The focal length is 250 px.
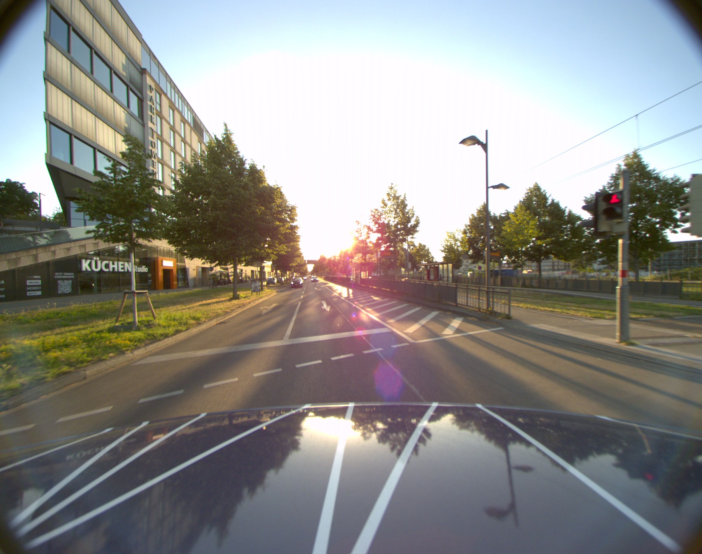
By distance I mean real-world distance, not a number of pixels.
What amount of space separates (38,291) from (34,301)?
78 centimetres

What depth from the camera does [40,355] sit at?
5101mm

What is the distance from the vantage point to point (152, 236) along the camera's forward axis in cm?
739

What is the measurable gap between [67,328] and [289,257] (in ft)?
120

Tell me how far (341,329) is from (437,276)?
30752mm

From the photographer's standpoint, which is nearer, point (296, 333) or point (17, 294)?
point (296, 333)

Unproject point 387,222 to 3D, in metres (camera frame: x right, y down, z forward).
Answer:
(2.69, -4.34, 18.76)

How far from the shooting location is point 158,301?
16311 millimetres

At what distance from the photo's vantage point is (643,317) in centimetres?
857

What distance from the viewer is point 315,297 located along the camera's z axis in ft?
67.6

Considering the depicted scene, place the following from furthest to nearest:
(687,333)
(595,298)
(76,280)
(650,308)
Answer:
1. (76,280)
2. (595,298)
3. (650,308)
4. (687,333)

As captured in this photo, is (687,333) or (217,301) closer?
(687,333)

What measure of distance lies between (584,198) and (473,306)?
79.3ft

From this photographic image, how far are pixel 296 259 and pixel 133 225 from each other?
4060 centimetres

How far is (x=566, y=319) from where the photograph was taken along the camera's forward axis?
843 cm

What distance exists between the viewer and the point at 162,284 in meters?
30.1

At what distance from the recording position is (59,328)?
7.64 metres

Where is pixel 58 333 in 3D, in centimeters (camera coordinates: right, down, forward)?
(-876, 160, 735)

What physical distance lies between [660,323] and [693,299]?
27.1ft

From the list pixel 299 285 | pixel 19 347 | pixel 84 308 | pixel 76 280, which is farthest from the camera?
pixel 299 285

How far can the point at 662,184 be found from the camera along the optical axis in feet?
70.6

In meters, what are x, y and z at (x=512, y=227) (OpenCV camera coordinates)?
(13.43, -4.40, 20.75)

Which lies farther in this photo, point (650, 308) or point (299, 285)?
point (299, 285)
